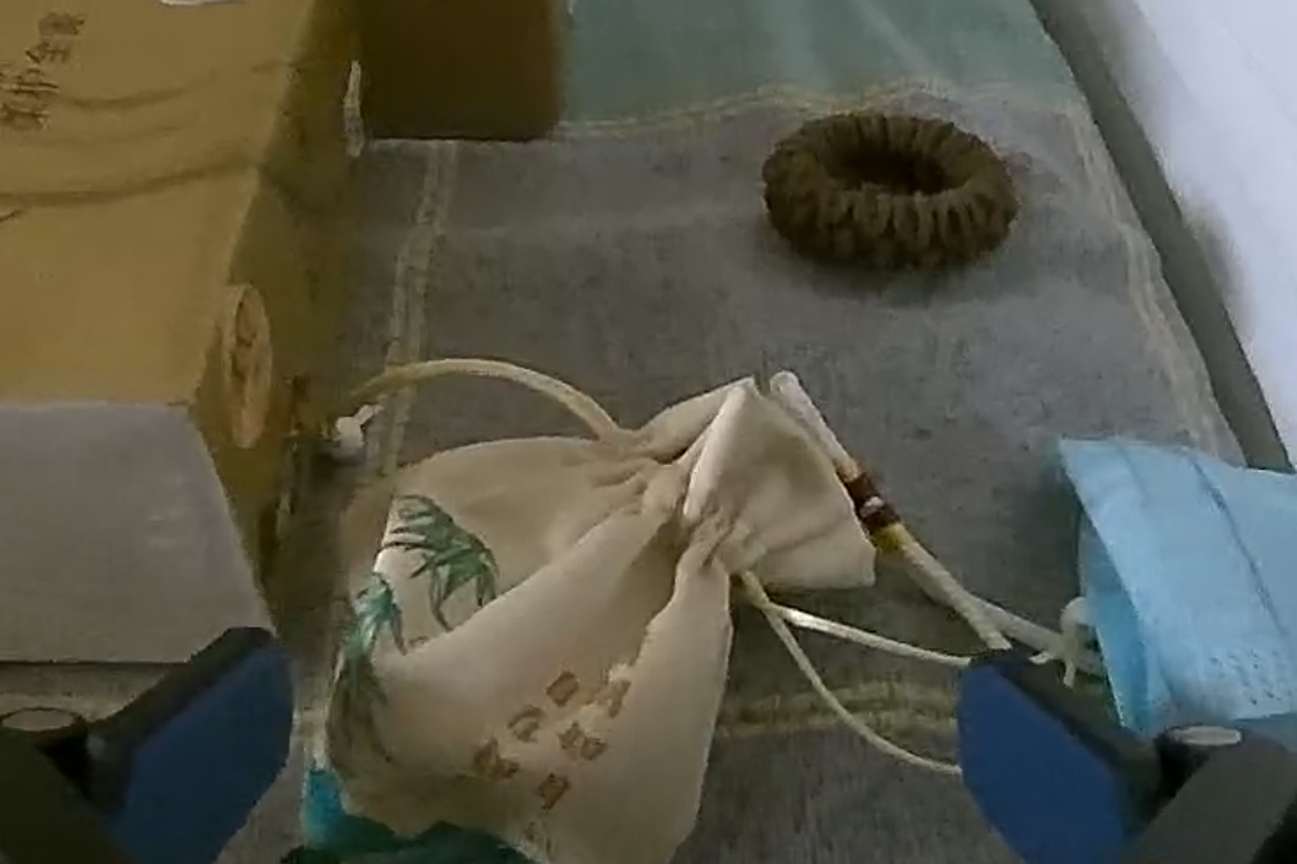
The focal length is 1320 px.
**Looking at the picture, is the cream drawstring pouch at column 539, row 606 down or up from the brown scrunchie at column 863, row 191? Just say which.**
down

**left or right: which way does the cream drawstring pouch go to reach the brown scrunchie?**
right

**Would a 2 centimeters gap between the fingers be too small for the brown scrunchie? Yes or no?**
yes

